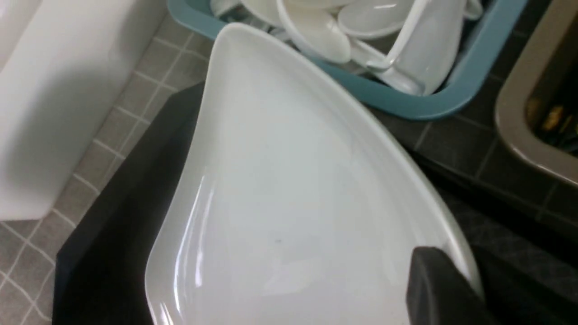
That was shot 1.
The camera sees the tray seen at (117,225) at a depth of 35cm.
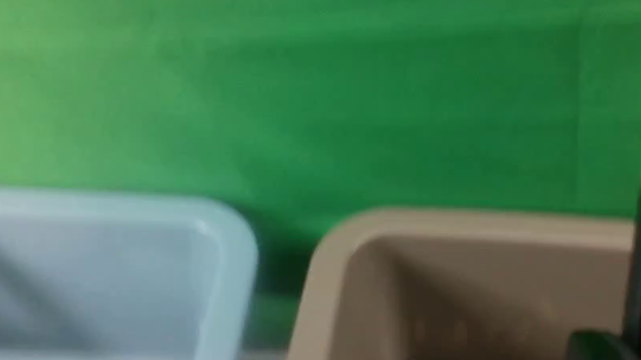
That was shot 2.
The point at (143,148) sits 28cm from the camera.
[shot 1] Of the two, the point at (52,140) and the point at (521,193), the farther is the point at (52,140).
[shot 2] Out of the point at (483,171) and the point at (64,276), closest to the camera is the point at (483,171).
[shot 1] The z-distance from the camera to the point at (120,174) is 35cm.
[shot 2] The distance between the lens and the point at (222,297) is 27cm.
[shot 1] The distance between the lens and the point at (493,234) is 29cm.
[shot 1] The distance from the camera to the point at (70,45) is 32cm.
